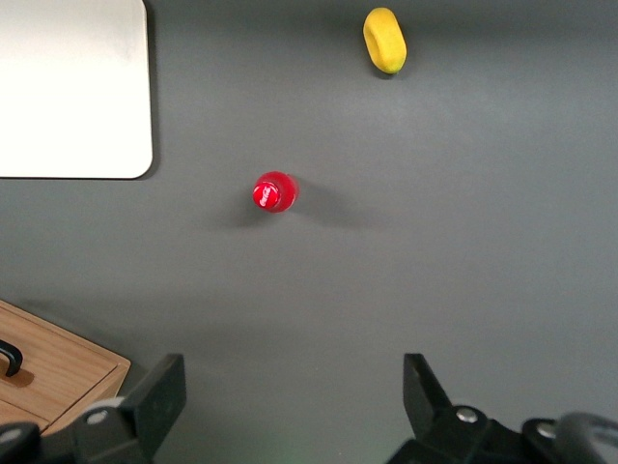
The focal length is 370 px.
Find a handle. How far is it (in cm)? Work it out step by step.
Location: (15, 358)
Edge pixels: (8, 343), (16, 372)
Apparent size = √((16 - 8)² + (372 - 343)²) = 30 px
Physical size ≈ 4.0 cm
Depth = focal length · physical size / apparent size = 370 · 4.0 / 30 = 49.3 cm
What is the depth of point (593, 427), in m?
0.128
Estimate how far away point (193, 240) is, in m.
0.587
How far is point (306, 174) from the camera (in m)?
0.576
